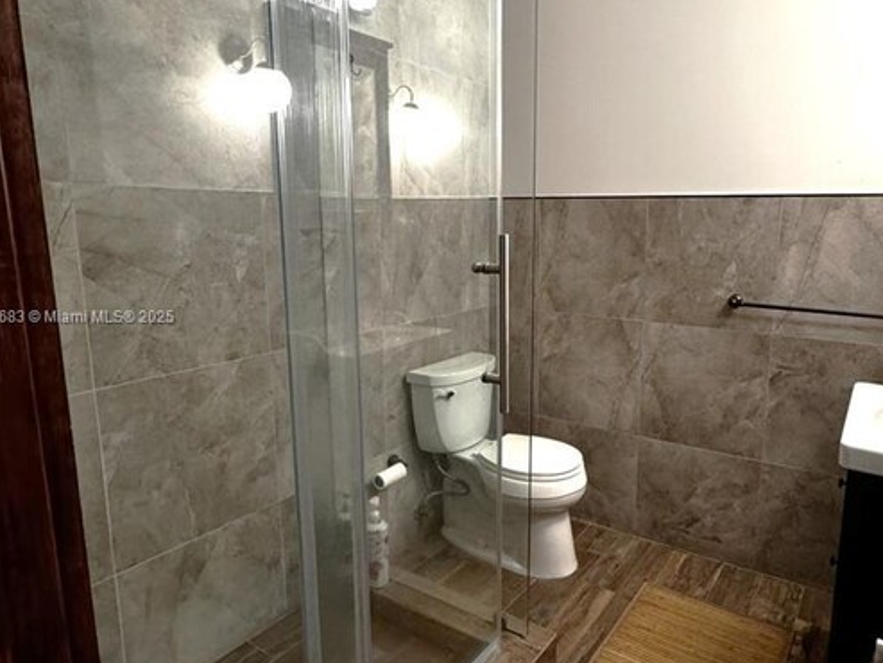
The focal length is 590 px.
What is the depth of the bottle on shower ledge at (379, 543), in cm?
181.8
